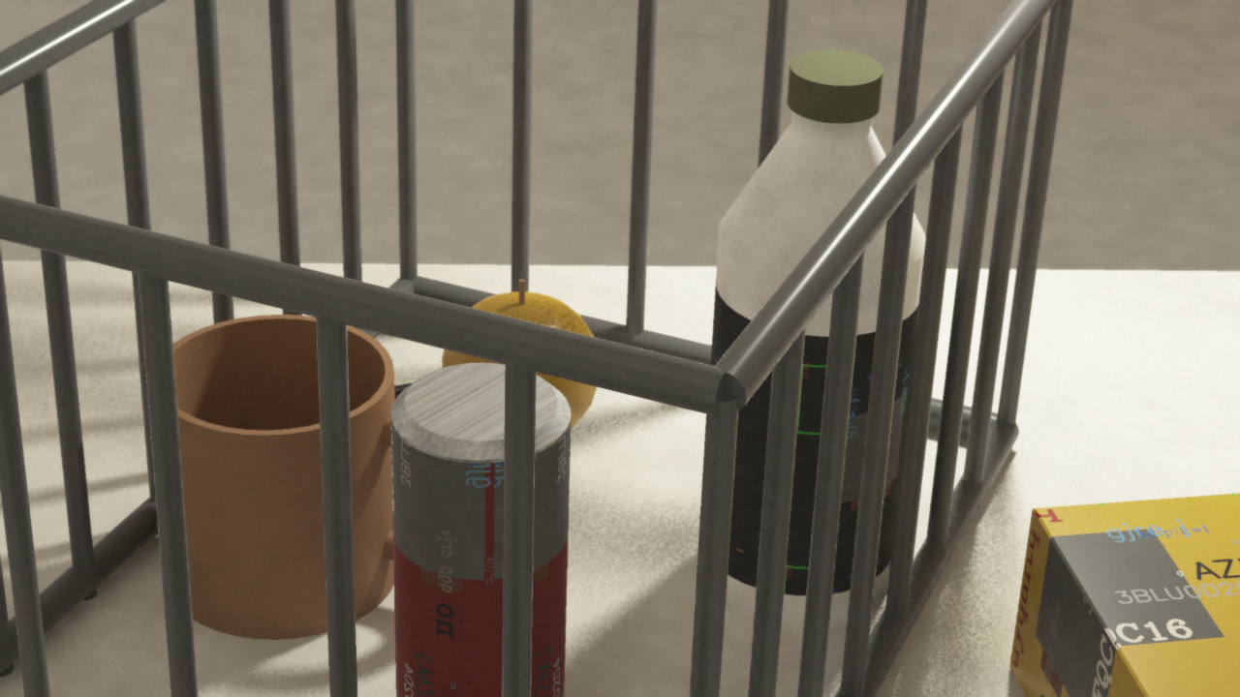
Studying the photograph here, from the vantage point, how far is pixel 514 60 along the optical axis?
934mm

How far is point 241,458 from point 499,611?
0.124m

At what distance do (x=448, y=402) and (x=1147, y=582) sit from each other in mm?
229

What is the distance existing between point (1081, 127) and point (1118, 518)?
82.52 inches

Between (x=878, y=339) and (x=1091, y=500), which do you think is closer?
(x=878, y=339)

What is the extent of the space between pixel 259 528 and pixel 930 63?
227.9 cm

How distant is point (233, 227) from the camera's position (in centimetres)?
249.0

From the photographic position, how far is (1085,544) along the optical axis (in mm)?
749

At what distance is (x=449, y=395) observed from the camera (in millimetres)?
685

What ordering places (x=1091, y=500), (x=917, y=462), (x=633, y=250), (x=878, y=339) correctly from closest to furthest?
(x=878, y=339) → (x=917, y=462) → (x=1091, y=500) → (x=633, y=250)

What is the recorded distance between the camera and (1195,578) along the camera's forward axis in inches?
28.89

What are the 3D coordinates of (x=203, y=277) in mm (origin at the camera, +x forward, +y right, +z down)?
(595, -107, -18)

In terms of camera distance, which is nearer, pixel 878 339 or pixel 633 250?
pixel 878 339

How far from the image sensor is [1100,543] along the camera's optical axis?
74.9cm

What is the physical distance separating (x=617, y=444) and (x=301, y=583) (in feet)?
0.564

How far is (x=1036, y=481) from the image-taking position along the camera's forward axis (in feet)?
2.969

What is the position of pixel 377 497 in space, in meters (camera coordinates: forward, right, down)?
(0.798, -0.083, 0.051)

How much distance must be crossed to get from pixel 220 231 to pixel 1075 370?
0.368 meters

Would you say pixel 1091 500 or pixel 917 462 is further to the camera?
pixel 1091 500

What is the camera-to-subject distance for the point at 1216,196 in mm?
2640

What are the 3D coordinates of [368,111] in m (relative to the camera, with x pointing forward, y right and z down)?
(2.768, -0.299, -0.282)

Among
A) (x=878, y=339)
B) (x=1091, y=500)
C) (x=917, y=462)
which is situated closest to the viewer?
(x=878, y=339)

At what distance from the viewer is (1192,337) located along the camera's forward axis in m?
1.011
